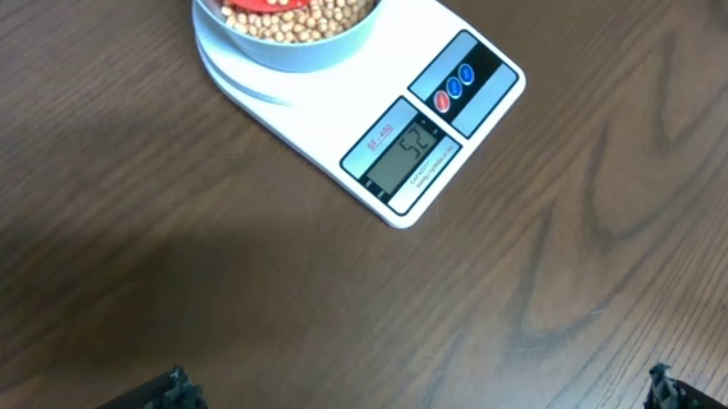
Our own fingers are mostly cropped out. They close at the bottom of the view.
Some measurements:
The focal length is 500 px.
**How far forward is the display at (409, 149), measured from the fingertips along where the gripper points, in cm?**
25.3 cm

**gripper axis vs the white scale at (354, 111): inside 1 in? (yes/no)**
no

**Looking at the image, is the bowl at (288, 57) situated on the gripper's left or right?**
left

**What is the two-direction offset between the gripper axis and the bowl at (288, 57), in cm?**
8.0 cm to the left, 3.7 cm up

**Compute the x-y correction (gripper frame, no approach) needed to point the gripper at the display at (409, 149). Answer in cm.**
1.2 cm to the left, 2.5 cm down

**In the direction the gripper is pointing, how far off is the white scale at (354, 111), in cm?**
26.2 cm

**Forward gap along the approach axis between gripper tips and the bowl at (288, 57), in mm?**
229 mm

